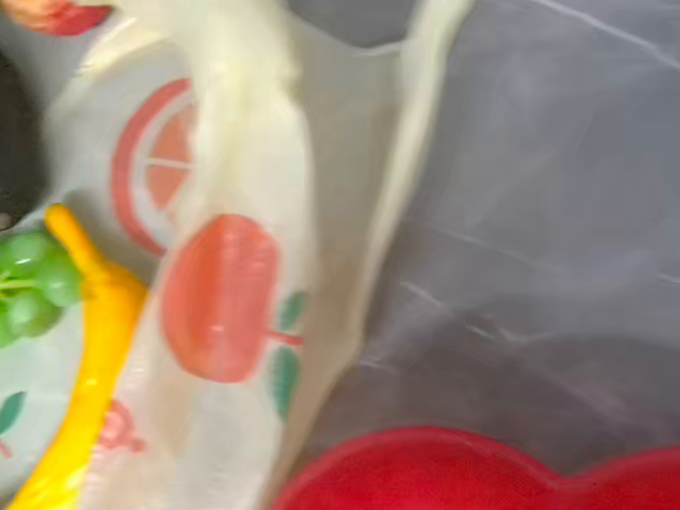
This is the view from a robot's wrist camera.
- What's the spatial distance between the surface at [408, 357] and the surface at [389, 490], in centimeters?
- Roughly 5.3 cm.
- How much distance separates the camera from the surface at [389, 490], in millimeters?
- The depth is 176 mm.
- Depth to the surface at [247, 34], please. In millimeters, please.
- Its depth is about 170 mm.
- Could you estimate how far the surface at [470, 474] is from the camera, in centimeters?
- Its depth is about 17.0 cm.
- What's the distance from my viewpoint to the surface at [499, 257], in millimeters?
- About 219 mm.
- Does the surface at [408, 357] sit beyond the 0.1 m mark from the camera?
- Yes
